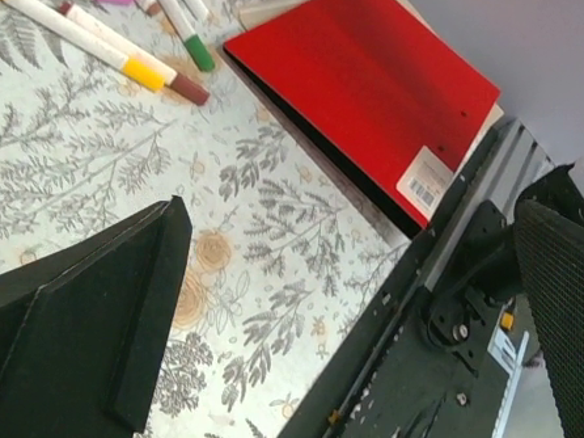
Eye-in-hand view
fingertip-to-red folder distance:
423 millimeters.
